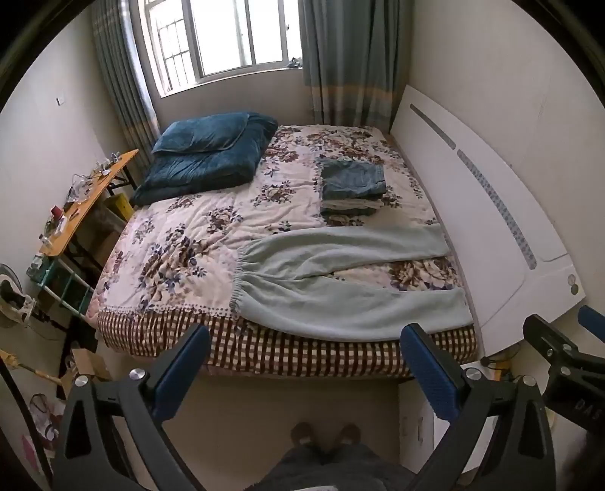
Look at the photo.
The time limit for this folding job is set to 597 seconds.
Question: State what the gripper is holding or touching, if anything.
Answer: The gripper jaws are open and are not holding anything.

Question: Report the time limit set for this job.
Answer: The time limit is 597 seconds.

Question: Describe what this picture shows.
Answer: A bedroom seen from above the foot of a bed with a floral cover, on which lie light grey-green pants, folded clothes and a folded dark teal quilt, with a window behind, a cluttered narrow desk at the left and gripper jaws in the foreground.

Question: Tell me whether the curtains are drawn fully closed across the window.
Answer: No, the curtains are open and the window is uncovered.

Question: Tell me whether the bed near (189, 234) is closer to the camera than the spot at (357, 363). Yes or no?
Answer: No.

